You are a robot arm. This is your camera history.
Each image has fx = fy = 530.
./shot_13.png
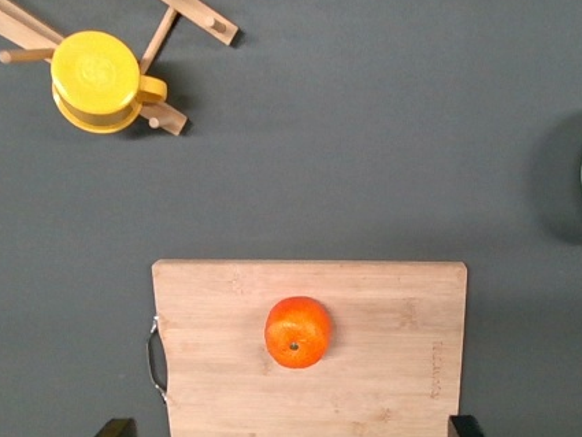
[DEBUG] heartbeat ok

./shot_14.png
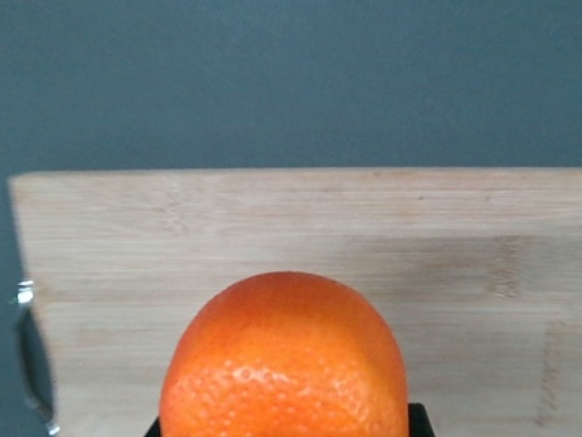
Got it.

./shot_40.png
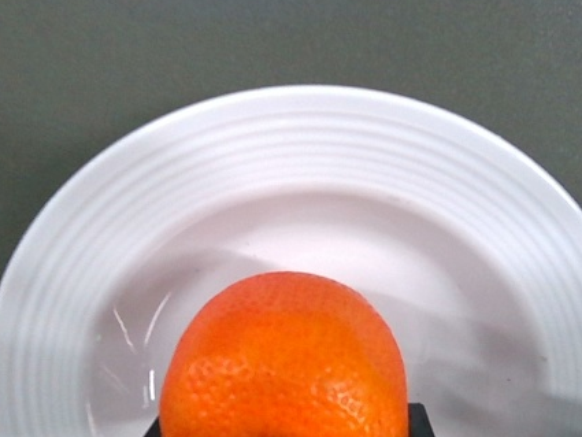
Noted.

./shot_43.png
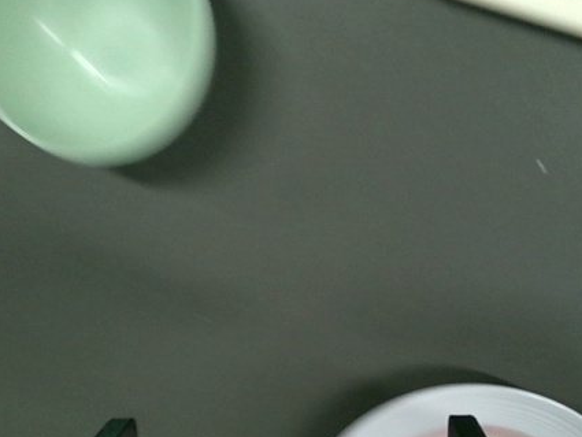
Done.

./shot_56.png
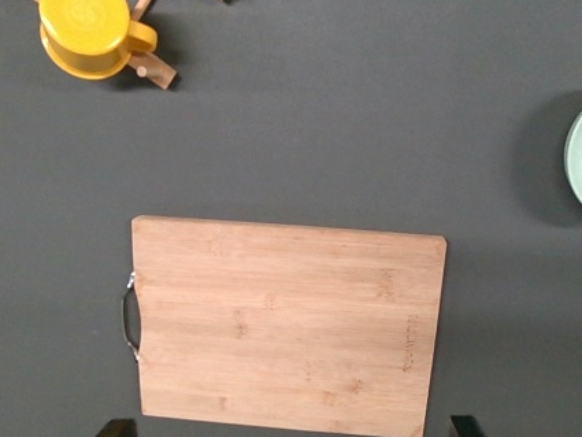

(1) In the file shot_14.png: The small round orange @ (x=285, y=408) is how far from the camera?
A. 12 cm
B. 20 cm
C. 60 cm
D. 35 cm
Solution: A
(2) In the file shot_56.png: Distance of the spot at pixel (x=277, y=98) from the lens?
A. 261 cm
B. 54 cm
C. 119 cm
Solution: B
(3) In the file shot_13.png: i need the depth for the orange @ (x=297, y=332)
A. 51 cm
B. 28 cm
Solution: A
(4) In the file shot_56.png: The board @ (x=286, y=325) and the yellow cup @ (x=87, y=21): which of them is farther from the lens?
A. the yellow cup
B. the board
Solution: B
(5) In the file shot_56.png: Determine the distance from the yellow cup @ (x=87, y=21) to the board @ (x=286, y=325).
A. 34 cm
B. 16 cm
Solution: A
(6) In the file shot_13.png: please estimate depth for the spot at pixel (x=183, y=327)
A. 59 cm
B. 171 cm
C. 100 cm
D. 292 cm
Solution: A
